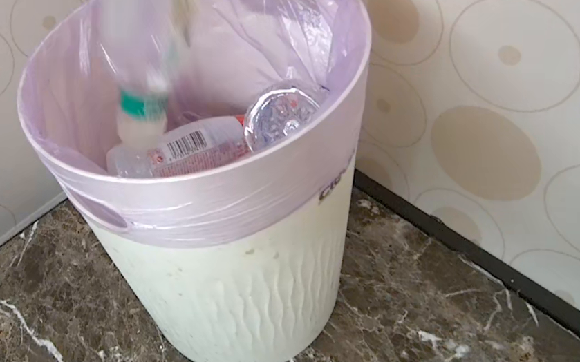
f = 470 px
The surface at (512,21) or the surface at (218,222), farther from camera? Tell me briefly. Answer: the surface at (512,21)
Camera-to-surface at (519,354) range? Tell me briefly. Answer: Roughly 0.495 m.
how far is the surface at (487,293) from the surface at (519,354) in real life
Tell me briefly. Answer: Somewhere around 0.058 m.
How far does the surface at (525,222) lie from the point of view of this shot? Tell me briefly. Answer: 0.535 m from the camera.
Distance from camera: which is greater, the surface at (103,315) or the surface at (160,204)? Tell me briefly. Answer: I think the surface at (103,315).
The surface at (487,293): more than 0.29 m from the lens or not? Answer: yes
